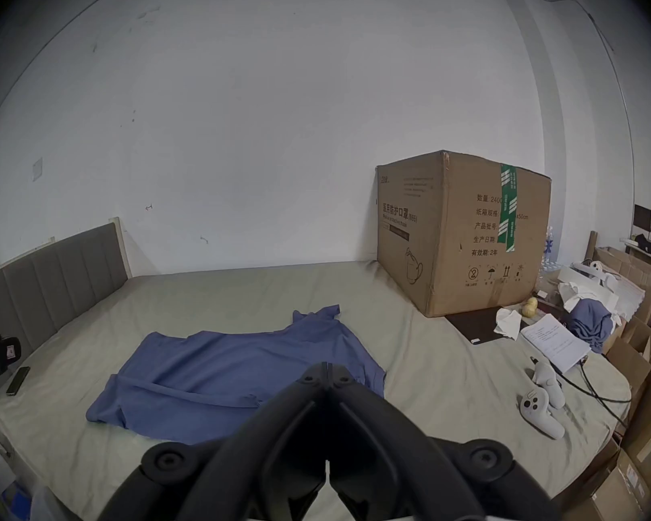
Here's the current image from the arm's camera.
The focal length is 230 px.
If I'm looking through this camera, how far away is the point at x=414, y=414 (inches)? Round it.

Its depth is about 13 in.

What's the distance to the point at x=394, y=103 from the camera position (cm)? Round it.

The depth is 99 cm.

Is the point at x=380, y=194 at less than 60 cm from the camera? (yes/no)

no

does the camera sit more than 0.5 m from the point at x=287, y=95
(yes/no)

yes

